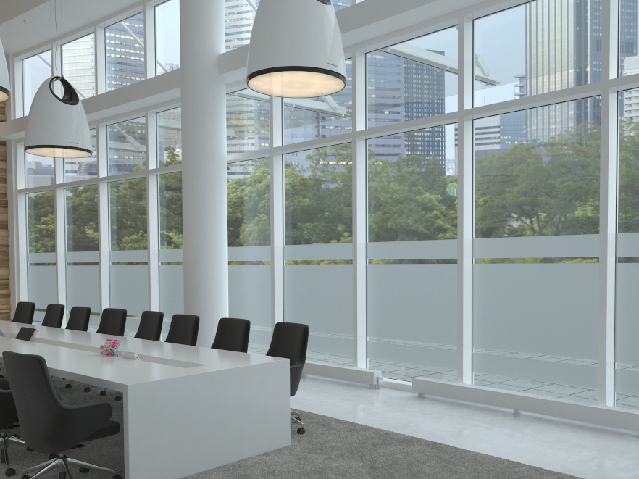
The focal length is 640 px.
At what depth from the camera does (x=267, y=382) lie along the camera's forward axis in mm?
5110

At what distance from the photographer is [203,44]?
9501mm

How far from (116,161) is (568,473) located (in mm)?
10266

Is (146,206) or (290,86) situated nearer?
(290,86)

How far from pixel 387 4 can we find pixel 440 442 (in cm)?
484

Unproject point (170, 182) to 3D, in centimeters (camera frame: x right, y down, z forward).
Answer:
(-259, -99, 1134)

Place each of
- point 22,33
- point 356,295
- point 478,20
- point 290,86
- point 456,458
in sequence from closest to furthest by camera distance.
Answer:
point 456,458 < point 290,86 < point 478,20 < point 356,295 < point 22,33

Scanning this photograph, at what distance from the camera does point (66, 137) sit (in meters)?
8.79

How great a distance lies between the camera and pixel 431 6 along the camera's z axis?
711cm

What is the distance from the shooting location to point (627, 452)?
500 cm

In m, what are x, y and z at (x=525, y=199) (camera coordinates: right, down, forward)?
(2.15, -0.41, 6.71)

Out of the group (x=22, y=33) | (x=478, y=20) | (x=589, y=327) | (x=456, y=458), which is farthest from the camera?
(x=22, y=33)

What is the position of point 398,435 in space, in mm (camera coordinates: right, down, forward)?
(701, 1726, 5551)

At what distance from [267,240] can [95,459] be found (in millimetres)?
5110

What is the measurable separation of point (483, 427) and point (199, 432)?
272 cm

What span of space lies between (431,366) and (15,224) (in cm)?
1079

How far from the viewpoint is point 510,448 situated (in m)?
5.13

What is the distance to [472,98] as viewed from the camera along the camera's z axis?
7.23 meters

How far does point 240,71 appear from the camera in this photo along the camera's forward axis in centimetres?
945

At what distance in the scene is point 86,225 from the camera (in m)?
13.1

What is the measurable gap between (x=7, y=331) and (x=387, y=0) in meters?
5.88

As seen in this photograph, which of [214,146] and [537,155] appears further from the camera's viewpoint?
[214,146]

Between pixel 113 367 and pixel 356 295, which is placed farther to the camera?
pixel 356 295
